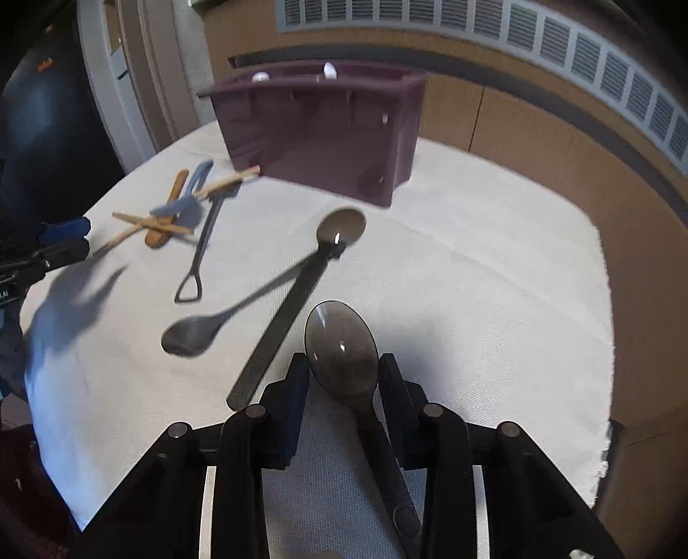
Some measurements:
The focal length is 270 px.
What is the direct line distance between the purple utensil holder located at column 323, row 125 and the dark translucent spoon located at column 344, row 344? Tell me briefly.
approx 5.8 in
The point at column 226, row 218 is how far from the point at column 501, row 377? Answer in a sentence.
I'd say 9.1 in.
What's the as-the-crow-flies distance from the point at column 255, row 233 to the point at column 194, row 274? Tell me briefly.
Looks like 2.2 in.
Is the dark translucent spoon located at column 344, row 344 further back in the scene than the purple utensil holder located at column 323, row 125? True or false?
False
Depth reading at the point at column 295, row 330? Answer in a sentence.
It's 5.7 in away.
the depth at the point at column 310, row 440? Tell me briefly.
Roughly 4.4 in.
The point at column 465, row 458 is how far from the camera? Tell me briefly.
Roughly 2.1 in from the viewpoint.
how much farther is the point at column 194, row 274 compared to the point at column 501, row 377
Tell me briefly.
Around 1.8 in deeper.
